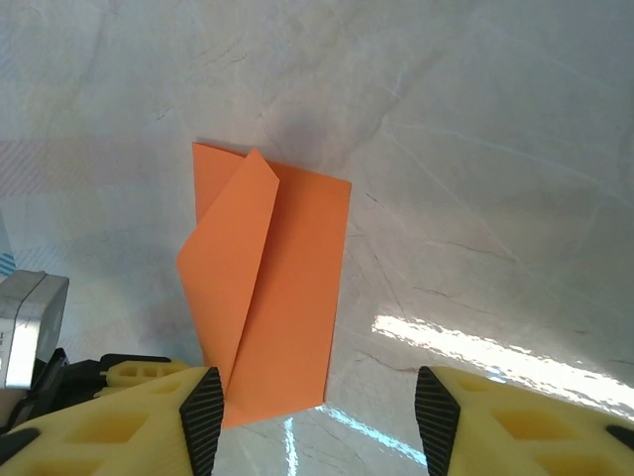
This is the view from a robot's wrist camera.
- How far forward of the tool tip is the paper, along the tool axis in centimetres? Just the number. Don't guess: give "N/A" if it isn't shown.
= 7.6
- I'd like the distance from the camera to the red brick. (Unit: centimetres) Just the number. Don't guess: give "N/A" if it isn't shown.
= N/A
